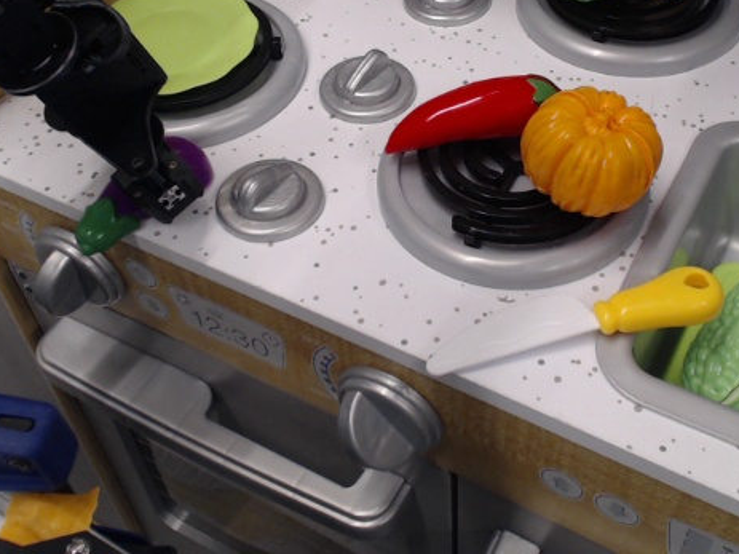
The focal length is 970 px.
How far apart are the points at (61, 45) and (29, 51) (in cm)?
1.3
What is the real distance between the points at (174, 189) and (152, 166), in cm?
2.1
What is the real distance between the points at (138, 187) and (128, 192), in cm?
0.5
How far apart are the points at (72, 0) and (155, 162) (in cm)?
7.8
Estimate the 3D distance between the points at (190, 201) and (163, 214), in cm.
1.6
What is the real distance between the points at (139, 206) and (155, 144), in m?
0.030
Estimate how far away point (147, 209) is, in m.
0.449
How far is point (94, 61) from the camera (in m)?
0.412
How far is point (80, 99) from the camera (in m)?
0.419
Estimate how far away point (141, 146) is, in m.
0.423
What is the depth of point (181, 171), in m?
0.449
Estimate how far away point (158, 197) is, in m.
0.433
